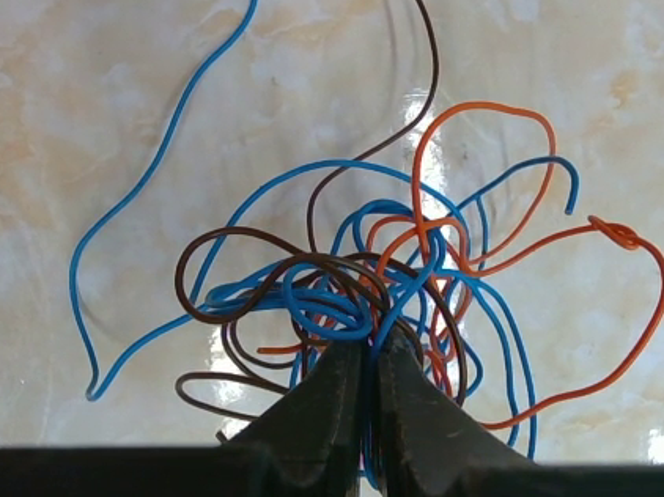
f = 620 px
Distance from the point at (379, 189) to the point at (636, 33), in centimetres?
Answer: The point at (636, 33) and the point at (379, 189) are 12.4 centimetres apart.
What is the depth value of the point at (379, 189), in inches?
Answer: The z-distance from the camera to the point at (379, 189) is 9.0 inches.
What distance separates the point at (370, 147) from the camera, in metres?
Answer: The point at (370, 147) sits 0.225 metres from the camera.
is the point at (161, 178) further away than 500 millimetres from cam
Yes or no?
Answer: No
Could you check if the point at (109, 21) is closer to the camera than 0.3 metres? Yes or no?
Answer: Yes
